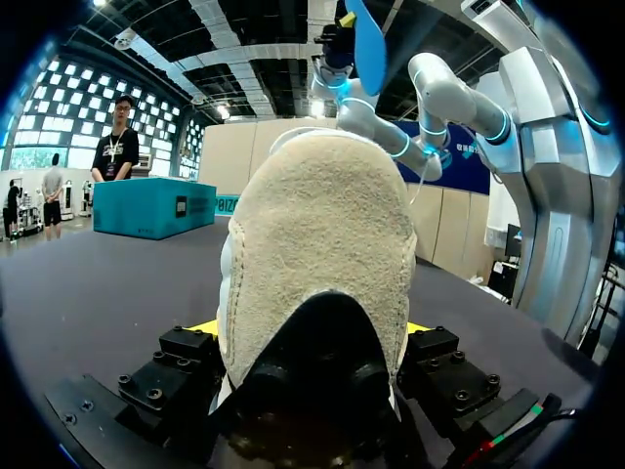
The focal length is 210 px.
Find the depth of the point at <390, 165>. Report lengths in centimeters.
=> 6.2
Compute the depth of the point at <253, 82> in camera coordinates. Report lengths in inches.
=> 188.9
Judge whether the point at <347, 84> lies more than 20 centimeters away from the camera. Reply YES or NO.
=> YES
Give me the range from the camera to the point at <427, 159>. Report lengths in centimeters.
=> 52.7
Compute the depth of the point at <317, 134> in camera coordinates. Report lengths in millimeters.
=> 61
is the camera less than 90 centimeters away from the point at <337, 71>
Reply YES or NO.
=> YES
